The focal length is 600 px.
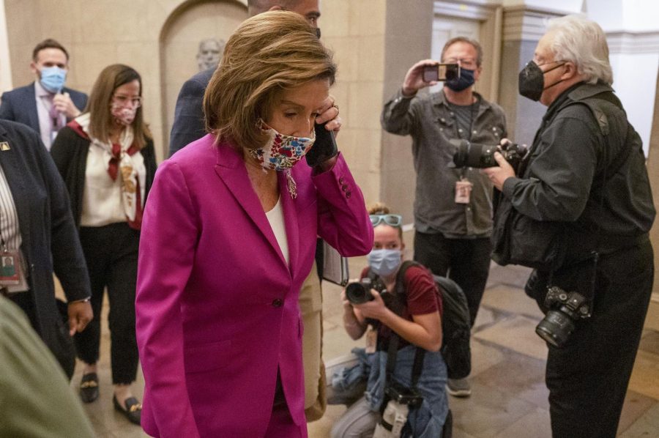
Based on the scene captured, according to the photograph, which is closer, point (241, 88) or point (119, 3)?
point (241, 88)

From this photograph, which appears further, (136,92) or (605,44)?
(136,92)

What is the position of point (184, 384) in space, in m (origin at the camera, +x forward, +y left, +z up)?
(1.42, 0.34, -0.39)

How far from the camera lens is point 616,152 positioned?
7.45 ft

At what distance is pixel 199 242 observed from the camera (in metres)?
1.42

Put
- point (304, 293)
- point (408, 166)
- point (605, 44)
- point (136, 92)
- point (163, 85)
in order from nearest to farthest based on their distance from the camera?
1. point (304, 293)
2. point (605, 44)
3. point (136, 92)
4. point (408, 166)
5. point (163, 85)

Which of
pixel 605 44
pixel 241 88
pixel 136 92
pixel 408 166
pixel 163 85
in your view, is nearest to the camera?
pixel 241 88

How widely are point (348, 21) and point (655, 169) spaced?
2.81m

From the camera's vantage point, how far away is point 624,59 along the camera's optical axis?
9344mm

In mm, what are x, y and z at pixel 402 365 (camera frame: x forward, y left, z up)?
(2826, -341, -684)

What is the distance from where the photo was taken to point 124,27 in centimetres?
722

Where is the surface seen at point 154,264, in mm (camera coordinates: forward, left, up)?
(1383, 400, -103)

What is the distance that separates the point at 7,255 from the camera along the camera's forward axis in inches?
85.4

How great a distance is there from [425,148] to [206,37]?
4042 millimetres

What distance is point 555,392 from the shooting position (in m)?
2.47

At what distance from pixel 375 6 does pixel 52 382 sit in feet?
16.5

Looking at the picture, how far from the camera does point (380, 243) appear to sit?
2.81 metres

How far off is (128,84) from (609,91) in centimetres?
233

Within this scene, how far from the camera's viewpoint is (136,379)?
376 cm

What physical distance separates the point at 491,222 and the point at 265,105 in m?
2.59

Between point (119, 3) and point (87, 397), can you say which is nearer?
point (87, 397)

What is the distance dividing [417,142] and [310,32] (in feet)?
7.80

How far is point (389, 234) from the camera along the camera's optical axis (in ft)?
9.24
